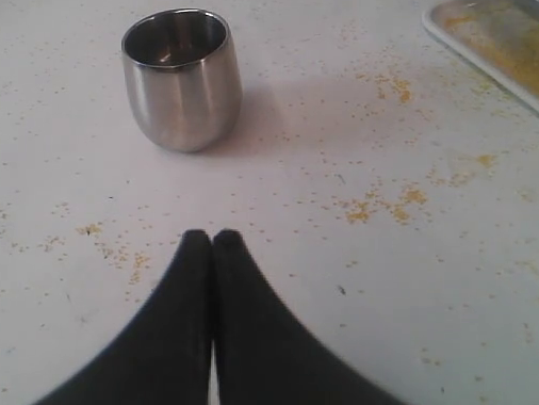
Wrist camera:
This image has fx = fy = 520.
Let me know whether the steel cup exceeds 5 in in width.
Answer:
no
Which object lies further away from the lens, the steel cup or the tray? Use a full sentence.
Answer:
Comparing the tray and the steel cup, the more distant object is the tray.
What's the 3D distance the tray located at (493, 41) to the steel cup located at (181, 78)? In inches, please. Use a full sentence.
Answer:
Taking depth into account, the tray and the steel cup are 10.0 in apart.
